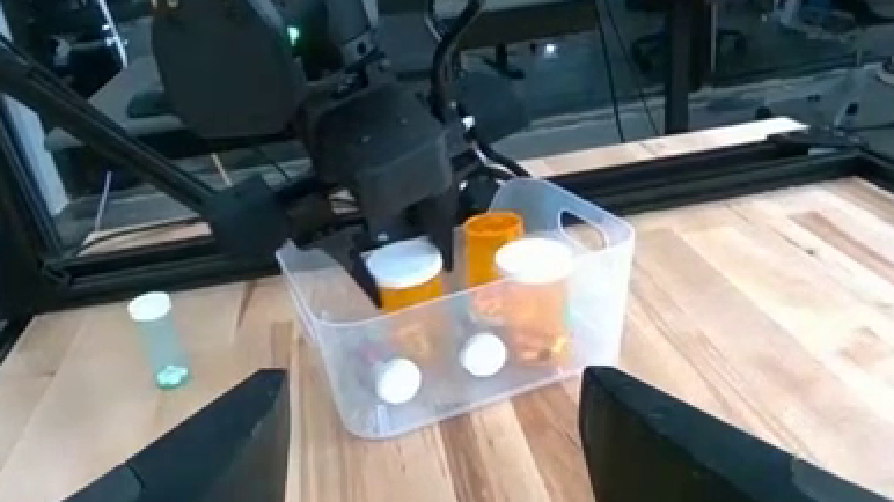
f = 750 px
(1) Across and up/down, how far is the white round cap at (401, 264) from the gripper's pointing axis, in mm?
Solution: Go 4 millimeters to the right and 98 millimeters down.
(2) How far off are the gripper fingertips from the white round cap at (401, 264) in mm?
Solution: The gap is 335 millimeters.
